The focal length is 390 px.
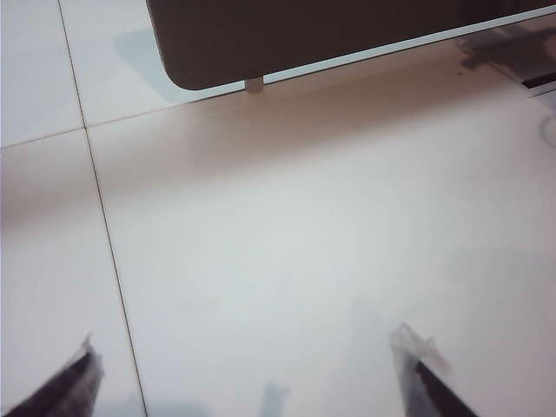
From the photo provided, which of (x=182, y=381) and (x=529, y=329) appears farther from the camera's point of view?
(x=529, y=329)

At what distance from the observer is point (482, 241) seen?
1.178ft

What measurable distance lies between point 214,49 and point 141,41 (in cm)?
19.7

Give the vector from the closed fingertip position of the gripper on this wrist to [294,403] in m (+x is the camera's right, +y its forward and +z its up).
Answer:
(0.016, 0.179, -0.096)

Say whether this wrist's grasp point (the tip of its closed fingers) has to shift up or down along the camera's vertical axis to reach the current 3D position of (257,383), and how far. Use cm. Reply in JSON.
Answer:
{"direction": "down", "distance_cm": 8.6}

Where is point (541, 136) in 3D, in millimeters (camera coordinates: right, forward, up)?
(289, 447, 82)

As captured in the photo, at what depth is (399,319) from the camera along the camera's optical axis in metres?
0.313

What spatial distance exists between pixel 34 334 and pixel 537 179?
0.479 metres

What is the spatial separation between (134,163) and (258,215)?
147 millimetres

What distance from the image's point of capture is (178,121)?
0.454 meters

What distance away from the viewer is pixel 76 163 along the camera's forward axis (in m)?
0.410

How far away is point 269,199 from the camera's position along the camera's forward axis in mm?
386

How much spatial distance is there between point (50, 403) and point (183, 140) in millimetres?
381

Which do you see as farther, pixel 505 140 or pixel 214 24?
pixel 505 140

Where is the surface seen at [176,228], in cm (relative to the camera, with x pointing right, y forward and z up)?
(-10.0, 36.2, -1.8)

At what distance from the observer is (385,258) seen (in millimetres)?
346

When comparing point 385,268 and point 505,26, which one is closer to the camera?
point 385,268

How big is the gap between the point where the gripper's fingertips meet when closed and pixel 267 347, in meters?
0.213

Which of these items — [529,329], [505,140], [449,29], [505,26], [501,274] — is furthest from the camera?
[505,26]

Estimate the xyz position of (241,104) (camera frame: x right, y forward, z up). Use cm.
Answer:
(-5.3, 47.4, 12.6)

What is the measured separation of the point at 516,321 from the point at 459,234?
86 millimetres

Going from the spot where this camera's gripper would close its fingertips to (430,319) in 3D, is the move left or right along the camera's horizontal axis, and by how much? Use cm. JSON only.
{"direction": "right", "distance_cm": 12.4}

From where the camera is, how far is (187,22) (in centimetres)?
38.7

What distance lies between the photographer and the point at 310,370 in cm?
28.7

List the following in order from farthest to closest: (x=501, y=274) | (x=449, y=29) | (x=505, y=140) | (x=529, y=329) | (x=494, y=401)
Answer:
1. (x=449, y=29)
2. (x=505, y=140)
3. (x=501, y=274)
4. (x=529, y=329)
5. (x=494, y=401)

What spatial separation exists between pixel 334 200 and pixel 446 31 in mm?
370

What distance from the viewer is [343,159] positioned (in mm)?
421
